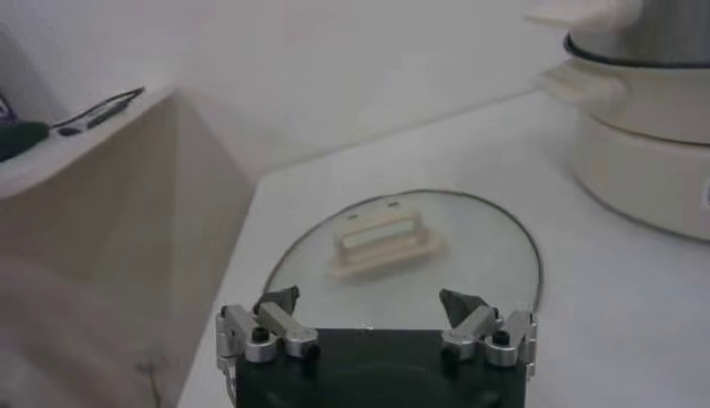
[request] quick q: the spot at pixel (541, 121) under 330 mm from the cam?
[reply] No
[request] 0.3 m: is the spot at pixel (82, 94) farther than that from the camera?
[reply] Yes
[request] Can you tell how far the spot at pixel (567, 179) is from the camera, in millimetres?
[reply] Around 410 mm.
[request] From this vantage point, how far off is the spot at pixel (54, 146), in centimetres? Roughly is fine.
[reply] 38 cm from the camera.
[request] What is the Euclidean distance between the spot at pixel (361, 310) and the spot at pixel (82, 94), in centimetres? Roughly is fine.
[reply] It comes to 58 cm.
